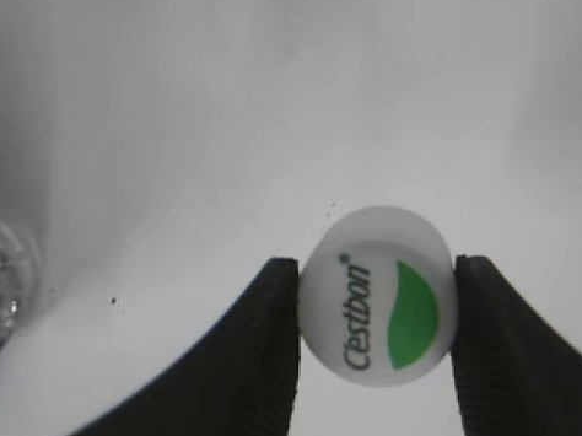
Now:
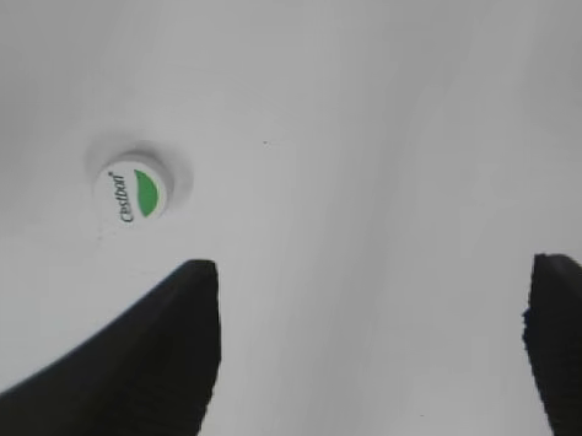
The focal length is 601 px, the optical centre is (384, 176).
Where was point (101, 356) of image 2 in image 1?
on the gripper
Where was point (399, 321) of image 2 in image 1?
out of view
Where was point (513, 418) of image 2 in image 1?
out of view
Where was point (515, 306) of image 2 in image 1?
out of view
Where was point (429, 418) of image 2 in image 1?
out of view
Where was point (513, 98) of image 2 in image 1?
out of view
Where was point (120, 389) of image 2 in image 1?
on the gripper
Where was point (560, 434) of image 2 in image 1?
on the gripper
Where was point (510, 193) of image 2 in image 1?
out of view
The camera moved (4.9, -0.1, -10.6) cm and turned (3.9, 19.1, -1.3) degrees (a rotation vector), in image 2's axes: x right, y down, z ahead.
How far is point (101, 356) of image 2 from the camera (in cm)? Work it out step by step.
Match in image 1: it moves with the camera, so can't triangulate
Depth ≈ 8.3 cm
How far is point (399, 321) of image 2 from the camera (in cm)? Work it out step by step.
Match in image 1: out of view, so can't triangulate
Depth ≈ 31.3 cm
